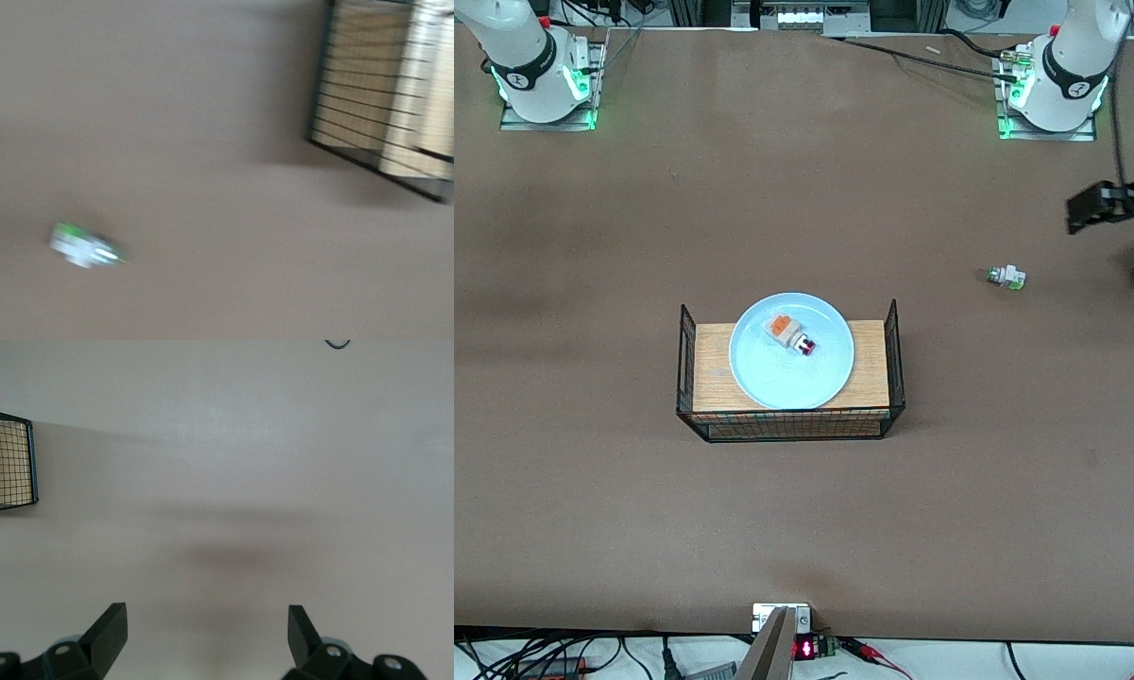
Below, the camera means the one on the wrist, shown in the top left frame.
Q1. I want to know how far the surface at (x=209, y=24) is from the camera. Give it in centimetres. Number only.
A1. 52.3

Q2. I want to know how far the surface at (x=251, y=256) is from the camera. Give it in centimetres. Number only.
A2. 59.7

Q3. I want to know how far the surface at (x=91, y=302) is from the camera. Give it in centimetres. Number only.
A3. 56.8

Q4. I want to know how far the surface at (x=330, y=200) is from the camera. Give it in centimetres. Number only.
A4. 60.0

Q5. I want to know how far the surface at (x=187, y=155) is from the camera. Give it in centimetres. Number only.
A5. 55.0

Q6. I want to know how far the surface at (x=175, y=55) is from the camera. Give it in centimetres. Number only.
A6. 52.2

